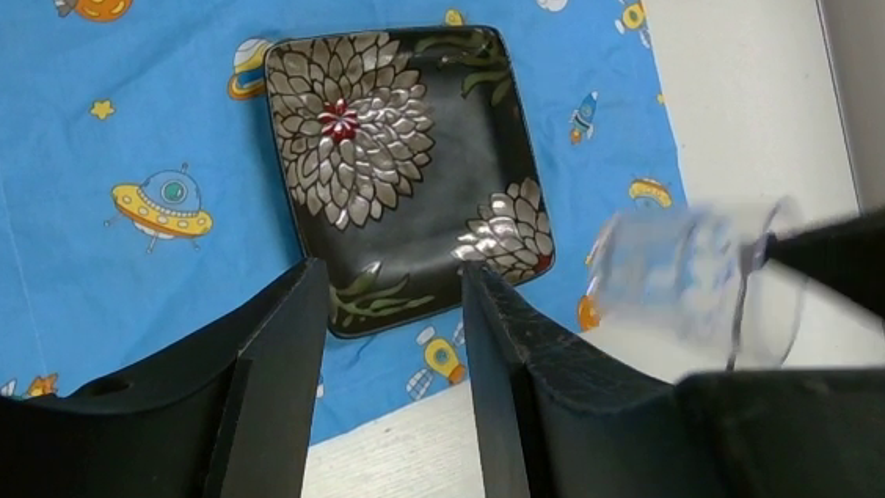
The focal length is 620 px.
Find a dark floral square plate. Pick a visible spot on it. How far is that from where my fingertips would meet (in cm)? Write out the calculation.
Where the fingertips would meet: at (391, 270), depth ≈ 14.9 cm
Dark floral square plate: at (402, 140), depth ≈ 43.2 cm
Ahead = object depth - fingertip depth = 43.2 - 14.9 = 28.3 cm
Right of the fingertips ≈ -0.3 cm
Down from the fingertips ≈ -6.0 cm
Total distance = sqrt(ahead^2 + right^2 + down^2) = sqrt(28.3^2 + (-0.3)^2 + (-6.0)^2) = 28.9 cm
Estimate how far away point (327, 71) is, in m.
0.403
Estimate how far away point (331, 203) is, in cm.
40.2
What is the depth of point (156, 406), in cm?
6.0
